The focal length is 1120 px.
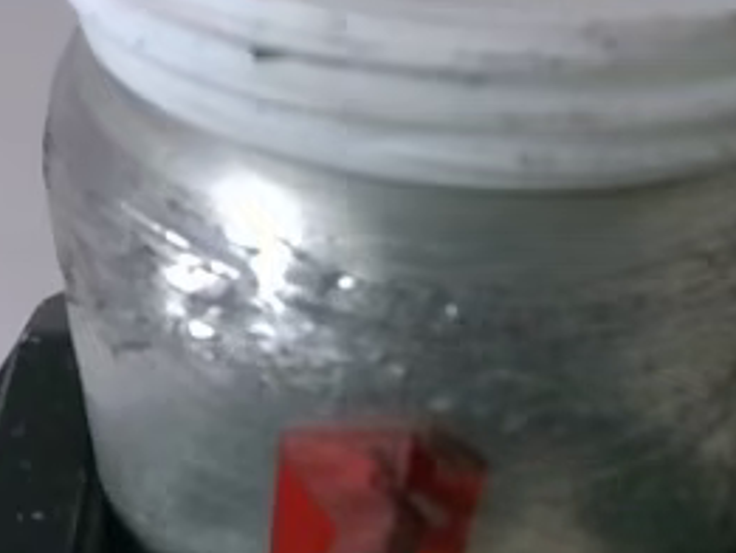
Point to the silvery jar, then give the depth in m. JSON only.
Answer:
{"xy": [441, 379], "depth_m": 0.054}

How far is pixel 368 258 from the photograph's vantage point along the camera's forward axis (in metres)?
0.053

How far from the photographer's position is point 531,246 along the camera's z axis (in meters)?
0.053

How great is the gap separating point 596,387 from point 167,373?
0.021 m

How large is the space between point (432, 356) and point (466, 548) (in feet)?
0.036

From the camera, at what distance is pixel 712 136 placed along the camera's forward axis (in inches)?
2.11

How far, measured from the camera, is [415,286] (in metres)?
0.053

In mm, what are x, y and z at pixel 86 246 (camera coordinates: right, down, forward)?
(-15, -2, 59)

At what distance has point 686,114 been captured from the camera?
0.171 feet

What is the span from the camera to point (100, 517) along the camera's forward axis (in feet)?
0.210

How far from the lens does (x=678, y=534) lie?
0.063 meters

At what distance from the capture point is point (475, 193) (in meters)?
0.052

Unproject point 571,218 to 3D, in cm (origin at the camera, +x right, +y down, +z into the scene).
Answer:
(0.9, -0.3, 5.3)
